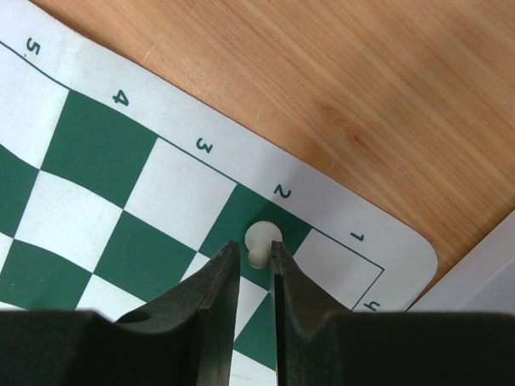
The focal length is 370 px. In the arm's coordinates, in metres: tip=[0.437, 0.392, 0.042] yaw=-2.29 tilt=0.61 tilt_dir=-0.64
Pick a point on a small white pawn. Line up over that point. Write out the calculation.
Small white pawn: at (263, 232)
Spot straight below the gripper: (255, 245)
Offset right in the image ≈ 0.003 m
Offset up in the image ≈ 0.005 m
Image right, in the arm's axes = (cos(yaw), sin(yaw)) = (cos(-2.29), sin(-2.29)) = (-0.659, -0.752)
Image up, in the arm's axes = (-sin(yaw), cos(yaw)) = (0.752, -0.659)
Move = offset right · image right + offset up · image up = 0.003 · (-0.659, -0.752) + 0.005 · (0.752, -0.659) = (0.002, -0.006) m
New position = tip + move = (0.437, 0.392) + (0.002, -0.006) = (0.439, 0.386) m
Length of the move = √(0.002² + (-0.006)²) = 0.006 m
Lined up before the move (within 0.02 m)? 0.006 < 0.02, so yes
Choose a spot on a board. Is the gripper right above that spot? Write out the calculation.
Board: at (91, 181)
Spot straight below the gripper: (255, 245)
Offset right in the image ≈ -0.071 m
Offset up in the image ≈ 0.025 m
Image right, in the arm's axes = (cos(yaw), sin(yaw)) = (cos(-2.29), sin(-2.29)) = (-0.659, -0.752)
Image up, in the arm's axes = (-sin(yaw), cos(yaw)) = (0.752, -0.659)
Move = offset right · image right + offset up · image up = -0.071 · (-0.659, -0.752) + 0.025 · (0.752, -0.659) = (0.066, 0.037) m
New position = tip + move = (0.437, 0.392) + (0.066, 0.037) = (0.503, 0.429) m
Length of the move = √(0.066² + 0.037²) = 0.076 m
Lined up (within 0.02 m)? 0.076 ≥ 0.02, so no
